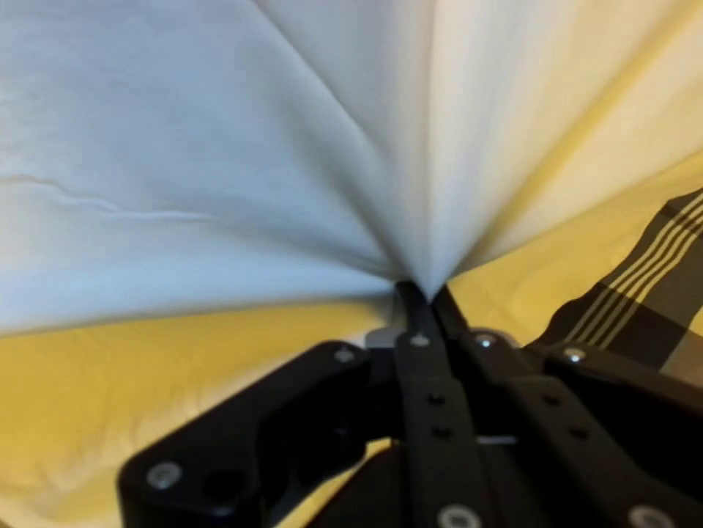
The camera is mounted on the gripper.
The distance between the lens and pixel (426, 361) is 12.0 centimetres.
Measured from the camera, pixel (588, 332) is 51.9 centimetres away.
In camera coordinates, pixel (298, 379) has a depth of 11.1 centimetres.
